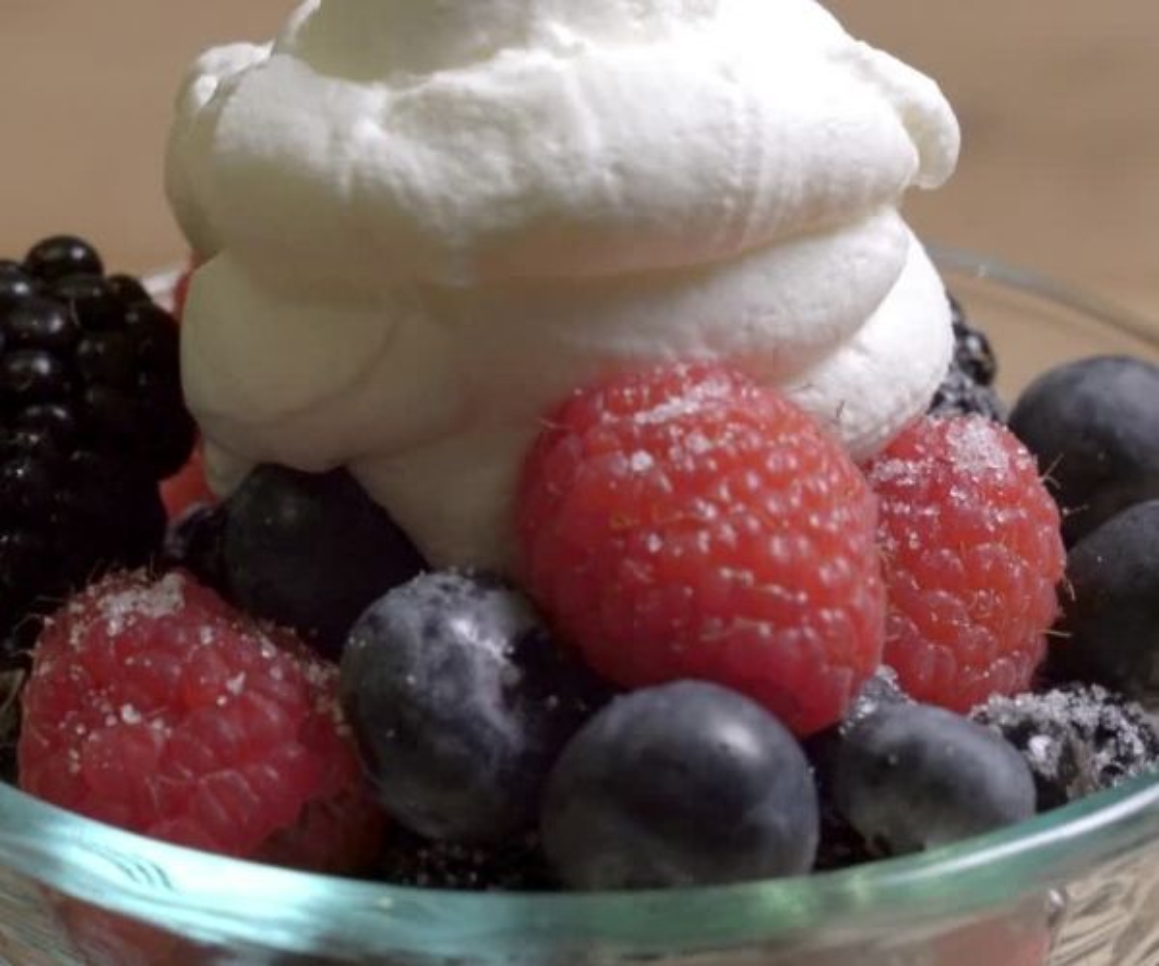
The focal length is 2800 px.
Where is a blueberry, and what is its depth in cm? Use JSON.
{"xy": [680, 795], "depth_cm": 15.0}
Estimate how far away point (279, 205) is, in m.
0.174
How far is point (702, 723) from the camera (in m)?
0.152
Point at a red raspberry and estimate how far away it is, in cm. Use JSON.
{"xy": [704, 539], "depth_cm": 16.0}
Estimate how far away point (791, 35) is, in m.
0.183
